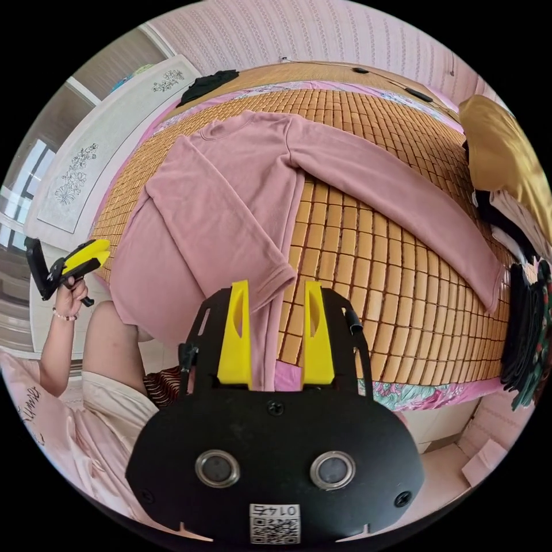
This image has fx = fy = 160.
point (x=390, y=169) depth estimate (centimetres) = 20.7
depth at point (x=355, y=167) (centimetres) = 22.3
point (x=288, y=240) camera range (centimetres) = 22.5
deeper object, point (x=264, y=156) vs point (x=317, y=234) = point (x=264, y=156)
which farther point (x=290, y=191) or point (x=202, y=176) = point (x=202, y=176)
